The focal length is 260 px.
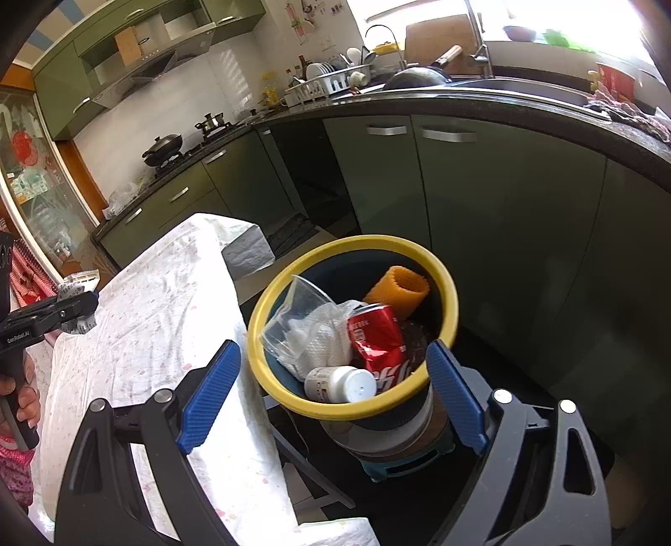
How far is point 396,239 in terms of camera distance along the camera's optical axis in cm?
31.4

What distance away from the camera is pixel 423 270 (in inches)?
11.19

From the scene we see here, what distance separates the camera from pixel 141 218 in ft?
4.154

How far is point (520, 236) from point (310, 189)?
106.1 centimetres

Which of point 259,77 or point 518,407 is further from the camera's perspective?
point 259,77

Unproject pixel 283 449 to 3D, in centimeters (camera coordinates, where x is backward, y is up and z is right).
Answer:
(-48.7, -40.0, -11.4)

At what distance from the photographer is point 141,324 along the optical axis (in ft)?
0.977

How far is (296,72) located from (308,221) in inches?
43.03

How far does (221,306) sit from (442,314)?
0.862ft

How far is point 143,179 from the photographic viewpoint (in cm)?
143.8

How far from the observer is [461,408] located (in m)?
0.072

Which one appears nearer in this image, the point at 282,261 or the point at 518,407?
the point at 518,407

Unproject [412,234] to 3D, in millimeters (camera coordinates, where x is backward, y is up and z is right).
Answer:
(-756, 123, 240)

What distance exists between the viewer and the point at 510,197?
0.372 metres

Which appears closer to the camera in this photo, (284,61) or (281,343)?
(281,343)

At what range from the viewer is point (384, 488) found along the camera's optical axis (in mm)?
564

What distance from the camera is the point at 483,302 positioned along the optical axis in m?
0.625

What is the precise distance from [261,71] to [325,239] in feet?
5.121

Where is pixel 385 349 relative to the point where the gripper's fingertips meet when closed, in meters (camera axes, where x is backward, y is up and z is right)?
(-0.134, -0.043, 0.054)

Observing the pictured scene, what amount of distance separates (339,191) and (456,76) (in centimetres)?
64.7

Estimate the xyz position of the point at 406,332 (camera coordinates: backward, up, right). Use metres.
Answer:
(-0.301, -0.070, 0.089)

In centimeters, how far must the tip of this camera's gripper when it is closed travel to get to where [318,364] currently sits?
17.7

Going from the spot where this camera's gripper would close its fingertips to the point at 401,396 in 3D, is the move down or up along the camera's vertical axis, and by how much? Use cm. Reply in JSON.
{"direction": "down", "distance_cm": 5.9}

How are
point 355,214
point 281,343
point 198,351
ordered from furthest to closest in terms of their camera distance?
point 355,214, point 281,343, point 198,351

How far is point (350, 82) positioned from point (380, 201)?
2.314 ft

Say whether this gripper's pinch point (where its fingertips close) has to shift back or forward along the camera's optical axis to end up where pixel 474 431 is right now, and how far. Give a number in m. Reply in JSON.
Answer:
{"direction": "back", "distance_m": 0.069}

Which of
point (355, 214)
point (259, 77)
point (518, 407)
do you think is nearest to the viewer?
point (518, 407)
